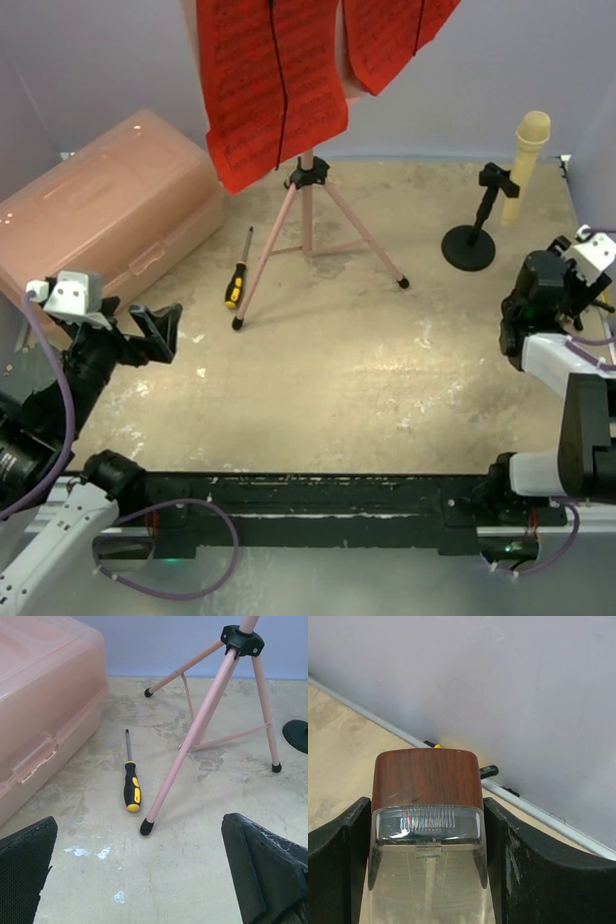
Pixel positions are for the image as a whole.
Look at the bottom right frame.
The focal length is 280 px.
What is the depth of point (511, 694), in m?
0.248
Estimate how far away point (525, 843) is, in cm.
8.5
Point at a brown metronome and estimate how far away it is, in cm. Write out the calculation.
Position in the image: (426, 780)
Endpoints: (371, 837), (485, 835)
Span in pixels = sqrt((485 - 371)^2 + (837 - 835)^2) = 114 px
Real span: about 4.1 cm
Depth = focal length * real span / span in pixels = 280 * 4.1 / 114 = 10.1 cm
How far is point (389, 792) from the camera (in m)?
0.106
